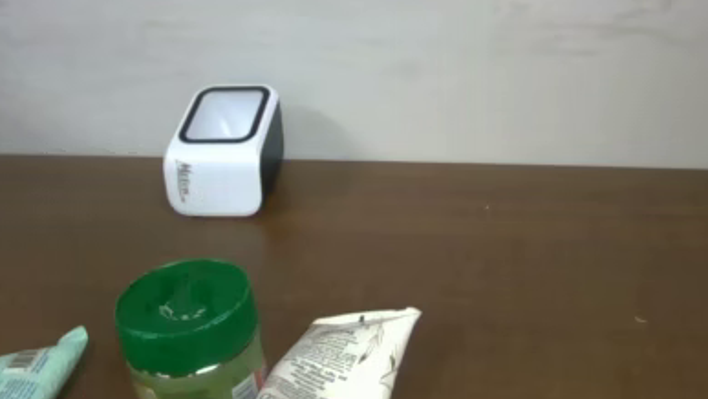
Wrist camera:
Input: Please report the distance between the lens and the spot at pixel (50, 310). Write numbers in words.
Output: Four hundred thirty-seven millimetres
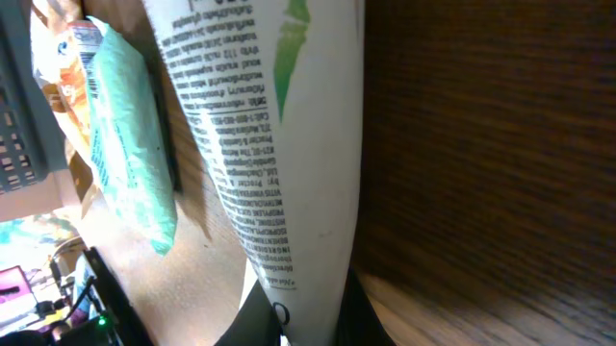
Input: Please report the distance between the lens and the spot at pixel (403, 20). Write numbers in words.
Output: Seventy-three millimetres
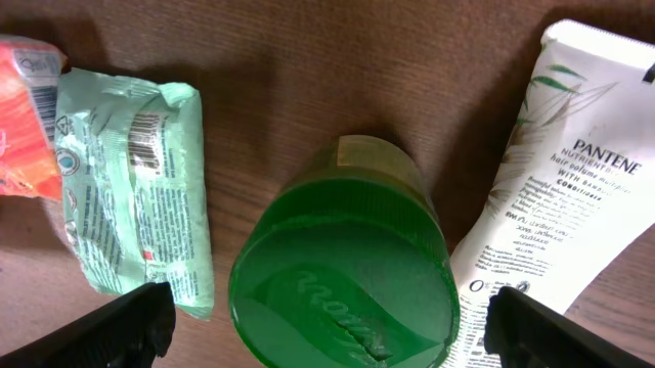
Input: Please report the distance between the lens and the spot at pixel (415, 43). Write numbers in words.
Output: One hundred thirty-nine millimetres
